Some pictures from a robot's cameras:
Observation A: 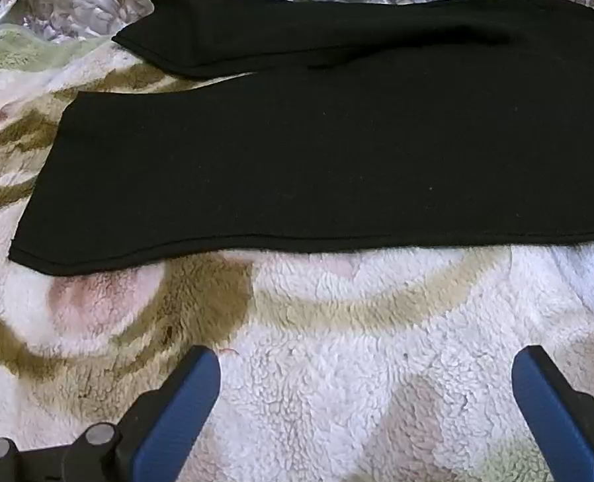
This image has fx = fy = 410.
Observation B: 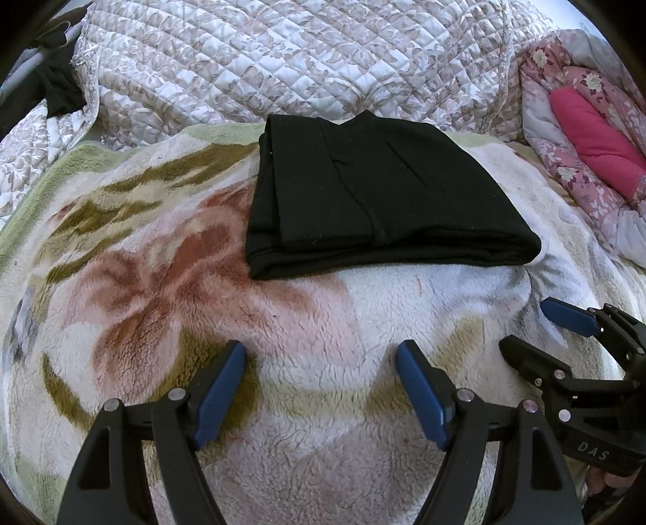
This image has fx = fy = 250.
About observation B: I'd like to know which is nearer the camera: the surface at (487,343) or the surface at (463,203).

surface at (487,343)

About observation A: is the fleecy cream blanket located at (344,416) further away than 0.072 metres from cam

Yes.

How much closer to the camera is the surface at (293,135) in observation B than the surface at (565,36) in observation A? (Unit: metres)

0.110

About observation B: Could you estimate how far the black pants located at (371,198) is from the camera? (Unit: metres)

0.150

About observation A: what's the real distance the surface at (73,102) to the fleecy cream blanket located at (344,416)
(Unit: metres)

0.281

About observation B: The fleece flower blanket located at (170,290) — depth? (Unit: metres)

0.137

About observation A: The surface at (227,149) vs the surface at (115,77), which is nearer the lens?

surface at (227,149)

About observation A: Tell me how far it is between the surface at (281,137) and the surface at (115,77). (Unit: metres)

0.172

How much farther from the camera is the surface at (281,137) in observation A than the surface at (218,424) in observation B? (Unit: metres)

0.171

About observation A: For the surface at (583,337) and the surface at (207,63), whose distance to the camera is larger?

surface at (207,63)

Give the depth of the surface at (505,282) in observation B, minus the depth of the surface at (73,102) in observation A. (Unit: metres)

-0.120

